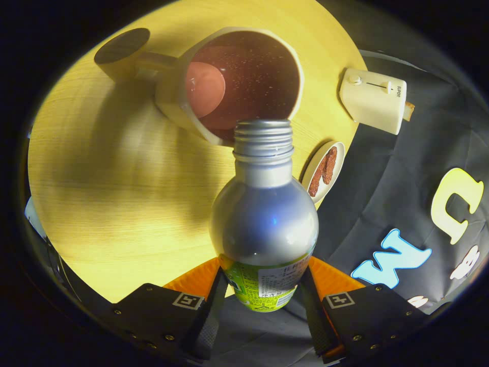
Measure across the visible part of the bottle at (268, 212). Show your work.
Physical size ≈ 5.6 cm
Endpoints: (210, 230), (312, 199)
Size in pixels = sqrt((312 - 210)^2 + (230 - 199)^2) = 107 px
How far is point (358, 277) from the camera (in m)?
0.582
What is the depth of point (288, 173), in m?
0.078
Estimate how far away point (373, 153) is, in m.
0.566
